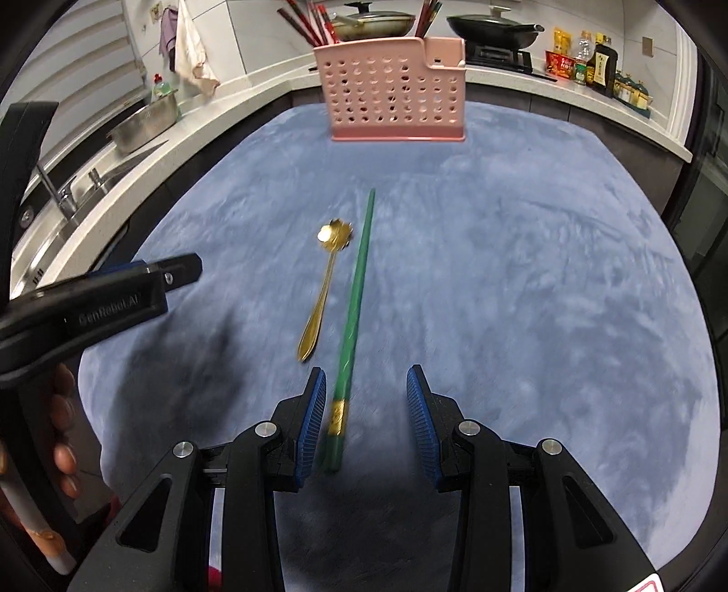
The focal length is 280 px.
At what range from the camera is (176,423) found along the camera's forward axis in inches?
6.11

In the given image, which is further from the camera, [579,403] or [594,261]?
[594,261]

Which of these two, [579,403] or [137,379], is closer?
[579,403]

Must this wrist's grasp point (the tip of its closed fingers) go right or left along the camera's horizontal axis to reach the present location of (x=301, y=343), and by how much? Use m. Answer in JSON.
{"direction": "left", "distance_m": 0.042}

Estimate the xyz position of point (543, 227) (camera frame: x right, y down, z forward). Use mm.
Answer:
(159, -71, 210)

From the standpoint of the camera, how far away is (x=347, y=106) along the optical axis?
0.301 metres

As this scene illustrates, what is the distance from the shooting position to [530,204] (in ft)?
0.750

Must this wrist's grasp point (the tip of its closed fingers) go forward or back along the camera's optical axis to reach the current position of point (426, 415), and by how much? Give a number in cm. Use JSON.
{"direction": "back", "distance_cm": 3.9}

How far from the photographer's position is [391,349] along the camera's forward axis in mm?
168

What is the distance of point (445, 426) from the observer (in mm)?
83

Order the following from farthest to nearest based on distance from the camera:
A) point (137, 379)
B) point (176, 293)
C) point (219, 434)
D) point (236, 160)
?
1. point (236, 160)
2. point (176, 293)
3. point (137, 379)
4. point (219, 434)

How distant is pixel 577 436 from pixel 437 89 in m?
0.371

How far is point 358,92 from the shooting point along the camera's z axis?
28.1 centimetres

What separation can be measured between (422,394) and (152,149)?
2.350 feet

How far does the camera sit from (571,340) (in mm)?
150

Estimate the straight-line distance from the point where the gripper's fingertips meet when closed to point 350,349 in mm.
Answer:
42

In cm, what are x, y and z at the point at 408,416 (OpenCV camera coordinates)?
(2.3, 6.0, 14.4)

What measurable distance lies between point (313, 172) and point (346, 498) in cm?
32.0

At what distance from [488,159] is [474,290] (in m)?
0.205

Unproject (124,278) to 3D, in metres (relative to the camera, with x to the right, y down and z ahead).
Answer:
(-0.089, -0.010, 0.075)

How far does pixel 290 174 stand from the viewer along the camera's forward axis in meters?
0.312

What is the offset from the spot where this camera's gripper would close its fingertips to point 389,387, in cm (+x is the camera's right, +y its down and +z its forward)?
(1.2, 0.9, 2.6)

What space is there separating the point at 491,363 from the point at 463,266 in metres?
0.076

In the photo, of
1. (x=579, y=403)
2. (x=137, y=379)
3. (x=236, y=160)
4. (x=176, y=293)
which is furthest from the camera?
(x=236, y=160)

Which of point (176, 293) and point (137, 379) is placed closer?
point (137, 379)

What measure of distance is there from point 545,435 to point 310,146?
422mm

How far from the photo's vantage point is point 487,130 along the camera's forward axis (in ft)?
1.095
